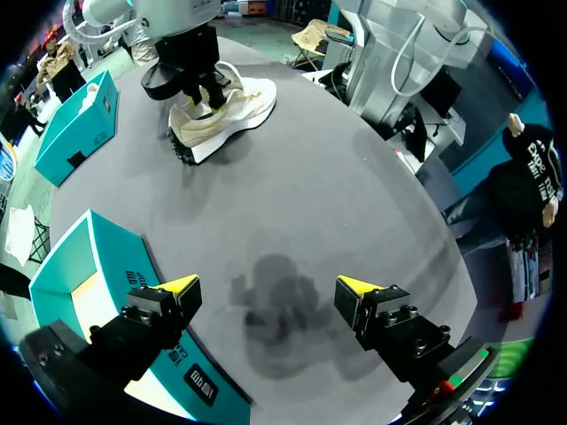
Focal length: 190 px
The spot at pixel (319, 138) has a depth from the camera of 39.5 centimeters.
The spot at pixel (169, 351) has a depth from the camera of 15.2 centimeters.
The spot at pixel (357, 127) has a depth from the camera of 42.7 centimeters.
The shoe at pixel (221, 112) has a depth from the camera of 29.2 centimeters.
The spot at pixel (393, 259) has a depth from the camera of 30.7 centimeters.
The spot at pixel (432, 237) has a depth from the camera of 33.3 centimeters.
